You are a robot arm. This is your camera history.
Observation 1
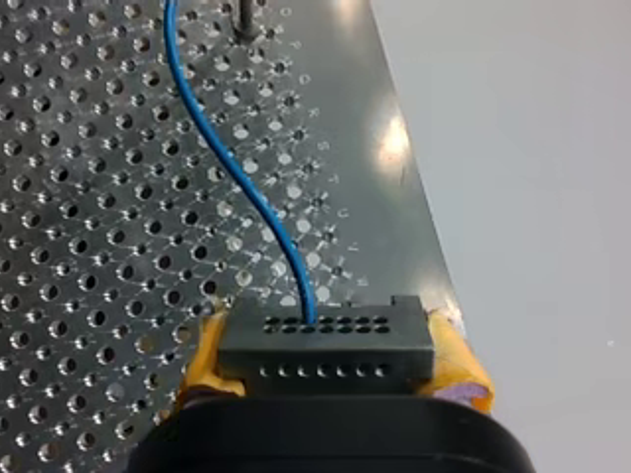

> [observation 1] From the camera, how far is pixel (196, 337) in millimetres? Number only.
317
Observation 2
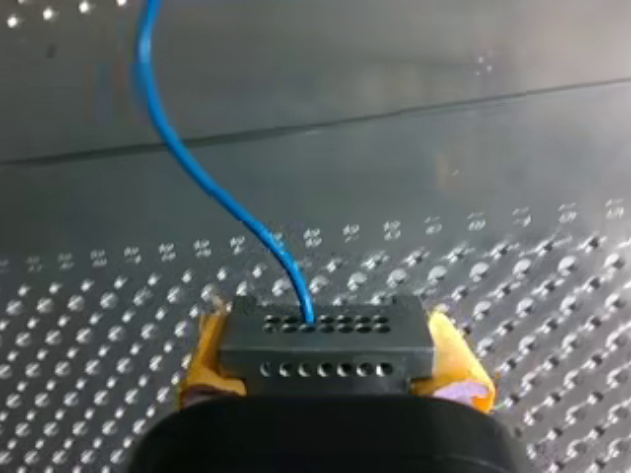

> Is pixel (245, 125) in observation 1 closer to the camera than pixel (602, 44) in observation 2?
no
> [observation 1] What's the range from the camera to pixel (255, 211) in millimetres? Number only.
329
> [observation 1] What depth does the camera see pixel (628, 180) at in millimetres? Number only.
353
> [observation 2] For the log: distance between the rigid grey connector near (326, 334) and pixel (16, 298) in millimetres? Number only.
286
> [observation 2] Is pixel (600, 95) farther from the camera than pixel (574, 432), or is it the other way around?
pixel (574, 432)
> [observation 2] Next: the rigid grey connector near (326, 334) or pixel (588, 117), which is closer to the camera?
rigid grey connector near (326, 334)
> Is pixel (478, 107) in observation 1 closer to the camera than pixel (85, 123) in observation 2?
no
